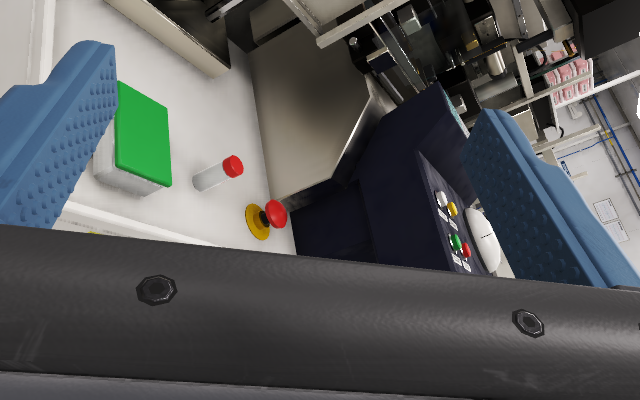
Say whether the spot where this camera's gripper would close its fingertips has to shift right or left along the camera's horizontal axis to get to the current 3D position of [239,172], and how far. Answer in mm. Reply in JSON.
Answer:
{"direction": "left", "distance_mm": 84}

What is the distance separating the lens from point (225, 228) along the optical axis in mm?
571

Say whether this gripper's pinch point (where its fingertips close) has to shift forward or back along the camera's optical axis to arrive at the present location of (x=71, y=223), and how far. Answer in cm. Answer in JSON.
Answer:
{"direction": "forward", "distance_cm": 24.3}

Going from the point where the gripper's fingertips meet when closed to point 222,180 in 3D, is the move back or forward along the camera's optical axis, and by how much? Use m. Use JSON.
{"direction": "forward", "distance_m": 0.388}

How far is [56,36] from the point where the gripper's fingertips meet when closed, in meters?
0.40

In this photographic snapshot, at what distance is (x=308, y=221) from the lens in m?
0.71

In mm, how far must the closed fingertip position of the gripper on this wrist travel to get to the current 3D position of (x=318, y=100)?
559

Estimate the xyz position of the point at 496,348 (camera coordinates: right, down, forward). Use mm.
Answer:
(23, 19, 63)

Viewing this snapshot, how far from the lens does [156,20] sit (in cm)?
55.9

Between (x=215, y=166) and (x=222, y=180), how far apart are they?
0.02 metres

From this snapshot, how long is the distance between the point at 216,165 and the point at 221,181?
0.061ft

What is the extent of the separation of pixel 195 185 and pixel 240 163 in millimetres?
58

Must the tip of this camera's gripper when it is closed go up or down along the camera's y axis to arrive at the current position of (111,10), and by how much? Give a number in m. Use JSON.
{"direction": "up", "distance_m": 0.181}

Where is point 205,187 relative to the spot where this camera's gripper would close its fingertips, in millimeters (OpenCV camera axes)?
(-125, 15, 396)

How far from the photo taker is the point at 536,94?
1035mm

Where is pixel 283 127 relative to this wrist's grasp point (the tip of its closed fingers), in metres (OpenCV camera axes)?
(-0.050, -0.079, 0.566)

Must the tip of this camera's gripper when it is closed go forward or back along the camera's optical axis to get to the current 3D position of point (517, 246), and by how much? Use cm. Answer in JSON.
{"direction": "back", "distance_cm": 2.5}

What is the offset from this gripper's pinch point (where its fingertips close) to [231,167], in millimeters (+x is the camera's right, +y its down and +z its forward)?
(-92, -6, 374)

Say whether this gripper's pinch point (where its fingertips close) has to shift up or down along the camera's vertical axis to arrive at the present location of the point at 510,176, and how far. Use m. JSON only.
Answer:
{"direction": "down", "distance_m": 0.023}

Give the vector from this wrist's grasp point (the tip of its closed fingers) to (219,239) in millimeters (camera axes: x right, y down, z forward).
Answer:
(-111, 75, 403)
